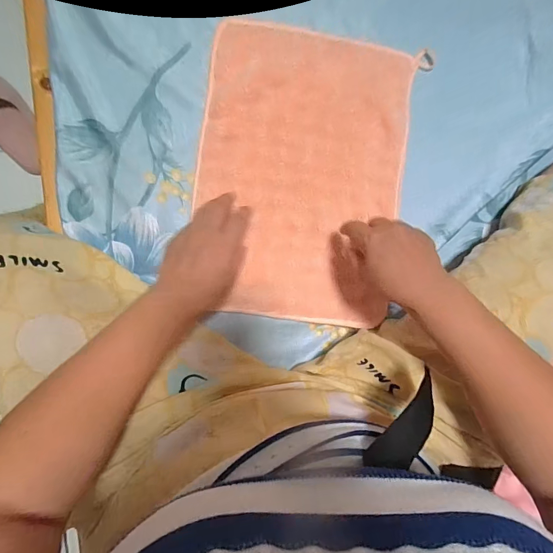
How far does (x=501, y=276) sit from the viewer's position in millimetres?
417

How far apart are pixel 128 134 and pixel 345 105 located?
0.29 metres

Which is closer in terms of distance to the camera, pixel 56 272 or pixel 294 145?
pixel 56 272

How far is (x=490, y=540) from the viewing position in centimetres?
18.7

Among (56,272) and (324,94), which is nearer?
(56,272)

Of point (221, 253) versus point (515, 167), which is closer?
point (221, 253)

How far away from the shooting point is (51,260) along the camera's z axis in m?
0.40

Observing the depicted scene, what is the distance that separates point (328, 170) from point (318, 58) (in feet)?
0.48

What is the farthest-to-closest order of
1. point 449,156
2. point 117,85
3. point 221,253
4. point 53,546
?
point 449,156 > point 117,85 > point 221,253 > point 53,546

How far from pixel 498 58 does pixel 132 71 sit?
509mm

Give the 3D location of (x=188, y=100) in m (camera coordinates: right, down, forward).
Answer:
(-0.117, -0.233, 0.480)

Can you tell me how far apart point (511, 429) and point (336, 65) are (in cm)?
46.6

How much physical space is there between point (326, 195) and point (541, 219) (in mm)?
264

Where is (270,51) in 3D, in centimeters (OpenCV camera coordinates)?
(-0.7, -29.5, 47.3)

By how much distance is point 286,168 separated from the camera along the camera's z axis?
490mm

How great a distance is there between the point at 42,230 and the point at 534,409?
535 mm

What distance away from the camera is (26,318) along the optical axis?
360 mm

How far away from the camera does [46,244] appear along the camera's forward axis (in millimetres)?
404

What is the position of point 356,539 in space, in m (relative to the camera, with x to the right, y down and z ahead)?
(0.041, 0.136, 0.187)

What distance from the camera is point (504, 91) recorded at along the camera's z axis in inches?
20.47

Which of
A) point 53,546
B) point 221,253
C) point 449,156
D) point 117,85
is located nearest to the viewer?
point 53,546

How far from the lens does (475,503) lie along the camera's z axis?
8.35 inches

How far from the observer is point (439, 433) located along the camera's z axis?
0.38m
